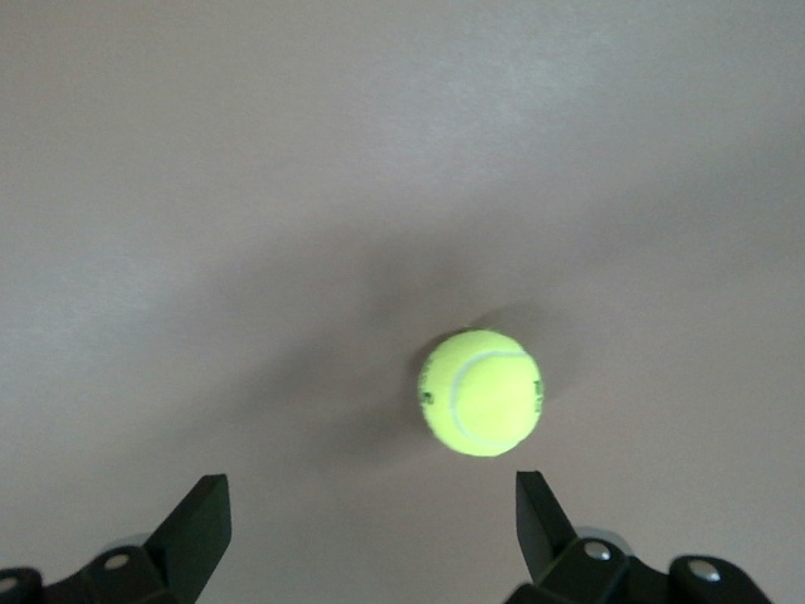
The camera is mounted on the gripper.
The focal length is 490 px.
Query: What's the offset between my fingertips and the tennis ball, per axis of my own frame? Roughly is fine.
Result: Right 5 centimetres; up 1 centimetre; forward 9 centimetres
